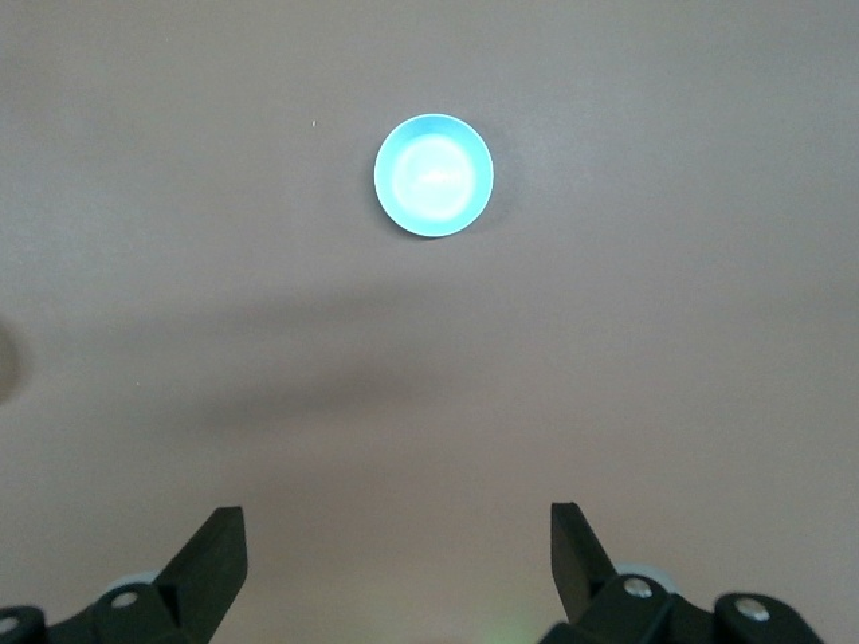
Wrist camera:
Give the horizontal offset in the image from the fingertips to the blue bowl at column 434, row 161. Answer: 0.016 m to the right
How much higher or lower than the tool line is the blue bowl, as seen by the wrist camera? Answer: 0.186 m up
Along the gripper's pointing direction, would the blue bowl lie beyond a 0.6 m advance? Answer yes or no. Answer: no
